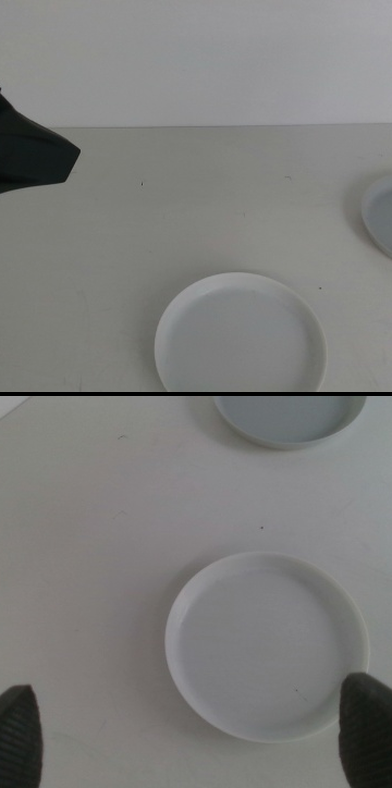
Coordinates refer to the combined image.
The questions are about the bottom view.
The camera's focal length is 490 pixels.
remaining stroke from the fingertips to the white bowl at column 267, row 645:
0.311 m
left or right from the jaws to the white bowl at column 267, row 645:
right
